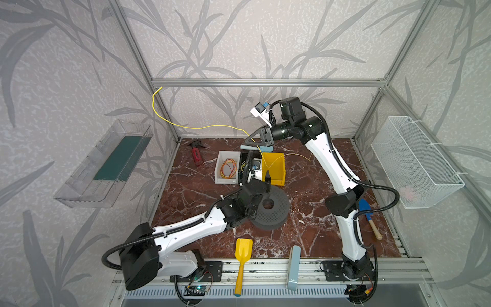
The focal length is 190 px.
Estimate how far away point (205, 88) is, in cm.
101.3
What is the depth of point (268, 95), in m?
1.05
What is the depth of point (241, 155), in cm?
104.7
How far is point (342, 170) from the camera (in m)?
0.54
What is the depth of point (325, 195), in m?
0.98
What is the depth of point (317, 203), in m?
0.95
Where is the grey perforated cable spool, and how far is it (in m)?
(279, 212), 0.847 m
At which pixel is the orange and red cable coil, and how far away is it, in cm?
(228, 170), 101.3 cm
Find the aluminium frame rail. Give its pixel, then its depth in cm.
(376, 83), 96.9 cm
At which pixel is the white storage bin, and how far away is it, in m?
(227, 167), 1.015 m
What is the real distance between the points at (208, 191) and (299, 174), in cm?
50.6
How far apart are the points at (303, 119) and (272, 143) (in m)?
0.13
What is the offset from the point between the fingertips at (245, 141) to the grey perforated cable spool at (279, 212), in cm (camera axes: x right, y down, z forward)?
14.3, 30.9, 16.6
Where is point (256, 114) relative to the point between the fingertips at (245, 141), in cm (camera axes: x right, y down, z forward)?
3.9, -8.9, -4.0
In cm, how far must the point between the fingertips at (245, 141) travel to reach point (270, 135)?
10.8
